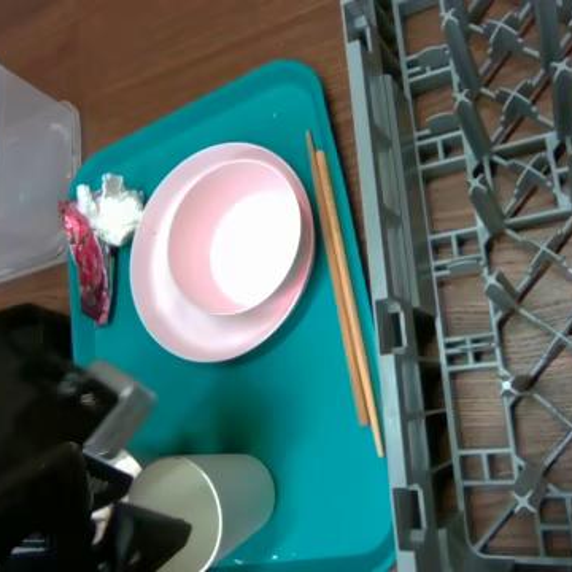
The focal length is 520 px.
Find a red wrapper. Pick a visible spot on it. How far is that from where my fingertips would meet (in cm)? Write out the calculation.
Where the fingertips would meet: at (331, 473), depth ≈ 9.5 cm
Red wrapper: at (91, 259), depth ≈ 49.1 cm
Forward = object depth − fingertip depth = 49.1 − 9.5 = 39.6 cm
Right of the fingertips ≈ -23.0 cm
Down from the fingertips ≈ -5.8 cm
Total distance = √(forward² + right² + down²) = √(39.6² + (-23.0)² + (-5.8)²) = 46.2 cm
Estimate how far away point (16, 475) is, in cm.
7.7
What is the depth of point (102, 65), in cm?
57.8
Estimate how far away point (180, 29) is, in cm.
53.1
